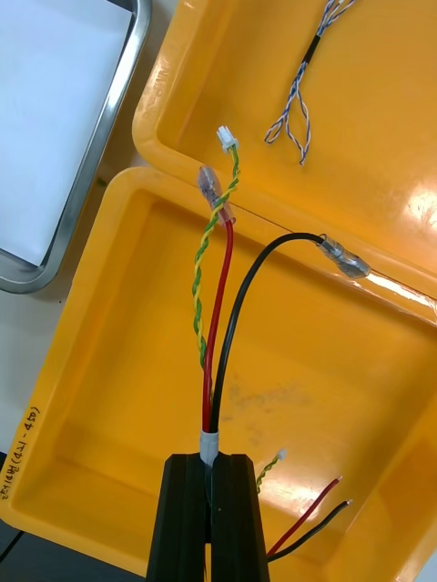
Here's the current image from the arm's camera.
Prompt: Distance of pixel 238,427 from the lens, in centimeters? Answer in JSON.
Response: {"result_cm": 33.8}

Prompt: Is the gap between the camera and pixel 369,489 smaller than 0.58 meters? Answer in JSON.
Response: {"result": true}

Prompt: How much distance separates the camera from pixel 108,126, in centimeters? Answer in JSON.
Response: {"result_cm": 26.4}

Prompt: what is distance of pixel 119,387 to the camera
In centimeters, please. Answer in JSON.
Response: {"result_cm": 33.2}

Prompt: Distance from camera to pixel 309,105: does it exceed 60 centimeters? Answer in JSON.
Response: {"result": false}

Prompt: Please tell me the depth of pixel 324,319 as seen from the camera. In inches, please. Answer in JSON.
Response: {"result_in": 12.4}

